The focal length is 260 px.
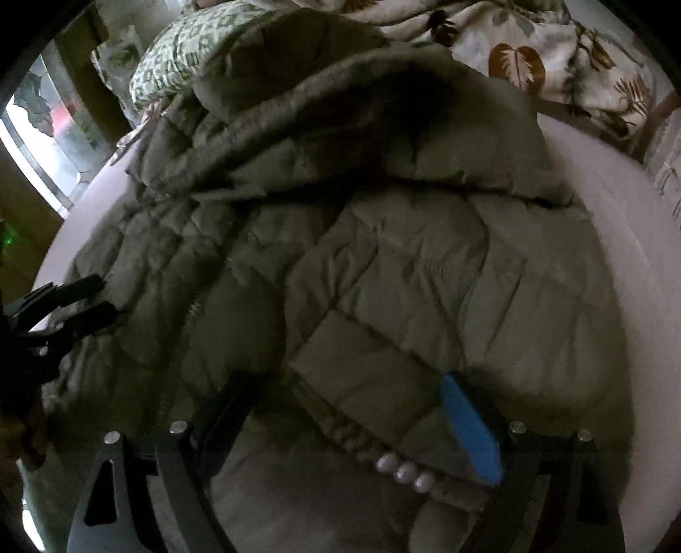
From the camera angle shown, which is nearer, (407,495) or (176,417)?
(407,495)

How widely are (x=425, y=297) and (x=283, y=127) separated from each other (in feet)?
0.38

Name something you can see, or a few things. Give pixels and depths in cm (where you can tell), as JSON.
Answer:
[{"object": "window", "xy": [47, 141]}, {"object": "jacket", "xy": [383, 264], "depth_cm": 13.5}]

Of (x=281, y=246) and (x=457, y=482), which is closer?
(x=457, y=482)

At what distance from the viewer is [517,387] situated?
3.80 inches

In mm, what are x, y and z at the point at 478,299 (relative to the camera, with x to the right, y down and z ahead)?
(66, 0, 119)

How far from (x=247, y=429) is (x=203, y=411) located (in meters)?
0.03

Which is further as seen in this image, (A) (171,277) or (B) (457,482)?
(A) (171,277)

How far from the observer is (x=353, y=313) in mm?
125

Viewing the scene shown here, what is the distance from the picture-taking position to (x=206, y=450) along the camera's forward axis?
2.50 inches

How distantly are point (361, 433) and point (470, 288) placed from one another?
0.09 m

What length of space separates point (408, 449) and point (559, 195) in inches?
7.76

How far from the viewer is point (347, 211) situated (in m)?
0.16

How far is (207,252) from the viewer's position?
6.28 inches

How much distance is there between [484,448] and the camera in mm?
66

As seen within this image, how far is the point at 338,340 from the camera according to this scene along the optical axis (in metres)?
0.12

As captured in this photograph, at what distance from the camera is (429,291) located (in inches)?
4.91

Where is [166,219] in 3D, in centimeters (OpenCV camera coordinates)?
(-15.2, -6.8, 18.0)
